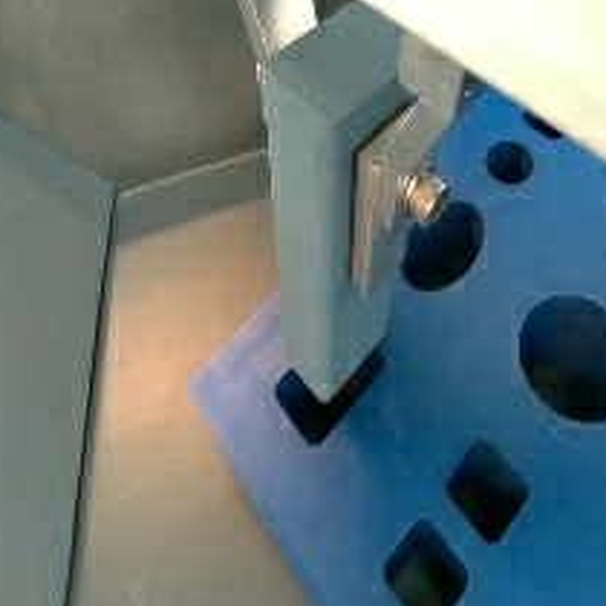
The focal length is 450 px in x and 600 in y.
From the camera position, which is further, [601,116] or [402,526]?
[402,526]

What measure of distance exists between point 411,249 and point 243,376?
0.093 m

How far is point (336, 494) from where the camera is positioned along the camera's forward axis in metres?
0.170

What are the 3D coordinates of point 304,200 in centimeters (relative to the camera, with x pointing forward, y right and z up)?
(12.6, 0.1, 2.1)

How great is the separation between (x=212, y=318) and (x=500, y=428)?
17.2cm

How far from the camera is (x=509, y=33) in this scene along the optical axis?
0.066m

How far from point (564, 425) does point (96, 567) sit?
222mm

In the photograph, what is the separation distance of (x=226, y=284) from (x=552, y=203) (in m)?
0.185

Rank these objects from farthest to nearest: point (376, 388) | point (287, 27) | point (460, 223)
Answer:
point (460, 223) → point (376, 388) → point (287, 27)

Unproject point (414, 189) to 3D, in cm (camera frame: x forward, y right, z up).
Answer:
(10.9, 2.7, 2.1)

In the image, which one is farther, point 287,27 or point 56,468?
point 56,468

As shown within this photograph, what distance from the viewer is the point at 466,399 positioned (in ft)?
0.575

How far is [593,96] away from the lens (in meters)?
0.061

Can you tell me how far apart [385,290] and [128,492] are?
0.163 meters

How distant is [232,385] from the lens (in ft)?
0.650

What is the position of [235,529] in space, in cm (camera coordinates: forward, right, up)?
(22.2, -3.3, -8.4)

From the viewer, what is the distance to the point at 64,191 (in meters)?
0.311

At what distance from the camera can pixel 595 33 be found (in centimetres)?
6.0

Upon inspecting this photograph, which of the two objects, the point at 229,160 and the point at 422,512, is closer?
the point at 422,512

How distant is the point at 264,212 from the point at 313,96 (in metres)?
0.198

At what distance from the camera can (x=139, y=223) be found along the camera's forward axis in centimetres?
32.2

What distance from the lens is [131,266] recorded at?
307 mm

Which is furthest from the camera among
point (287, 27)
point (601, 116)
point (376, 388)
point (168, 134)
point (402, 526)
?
point (168, 134)
